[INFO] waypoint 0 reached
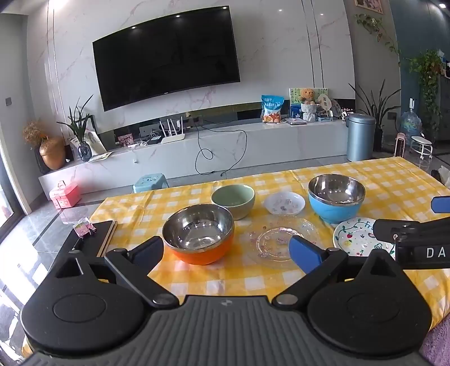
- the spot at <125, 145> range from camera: 5.9 feet
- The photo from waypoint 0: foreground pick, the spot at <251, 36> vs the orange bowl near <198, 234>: The orange bowl near <198, 234>
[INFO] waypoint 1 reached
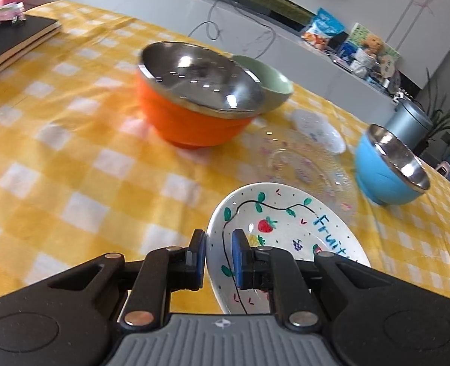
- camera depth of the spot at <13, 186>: 0.5 feet
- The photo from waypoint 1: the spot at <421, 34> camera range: 4.4 feet
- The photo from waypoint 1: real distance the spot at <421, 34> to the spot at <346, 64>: 2.2 feet
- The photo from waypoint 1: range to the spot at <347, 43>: 4.9 feet
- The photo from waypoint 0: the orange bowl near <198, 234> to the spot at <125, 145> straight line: 5.7 feet
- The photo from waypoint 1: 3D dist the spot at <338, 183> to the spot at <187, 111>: 0.8 feet
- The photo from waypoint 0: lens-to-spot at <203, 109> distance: 5.6 feet
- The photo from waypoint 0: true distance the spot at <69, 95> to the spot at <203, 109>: 4.5 feet
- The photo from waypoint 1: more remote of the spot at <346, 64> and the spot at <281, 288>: The spot at <346, 64>
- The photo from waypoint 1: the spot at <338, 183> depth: 1.1 feet
